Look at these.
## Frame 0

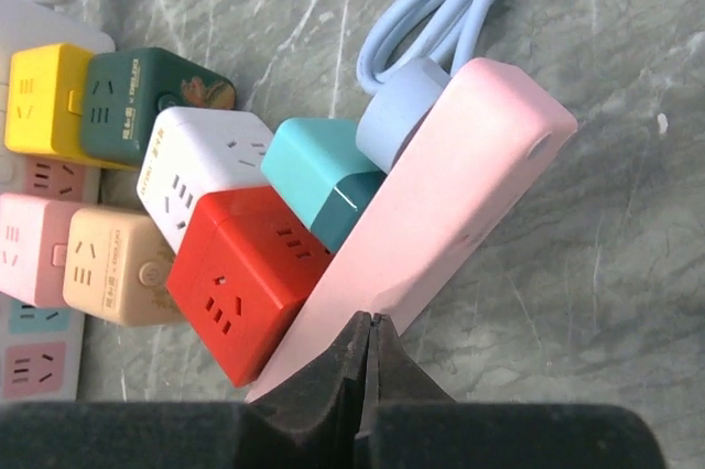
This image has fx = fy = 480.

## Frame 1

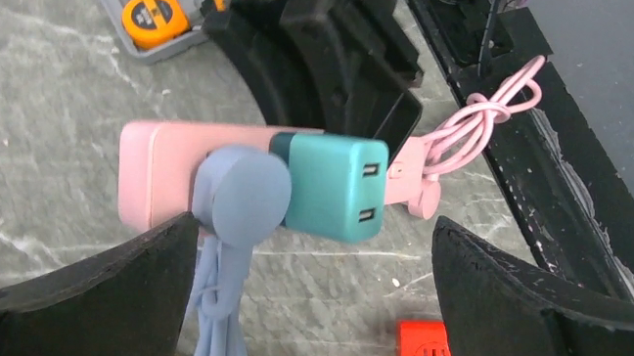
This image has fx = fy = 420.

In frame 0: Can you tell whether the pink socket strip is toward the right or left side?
right

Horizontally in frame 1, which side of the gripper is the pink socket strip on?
left

